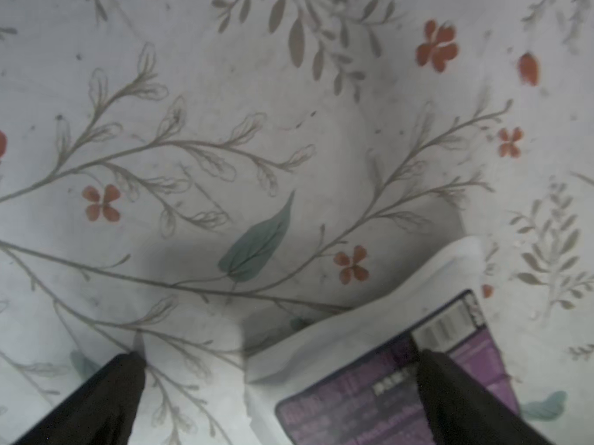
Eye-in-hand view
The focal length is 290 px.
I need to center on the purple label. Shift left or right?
right
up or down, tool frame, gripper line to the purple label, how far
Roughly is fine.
15 mm down
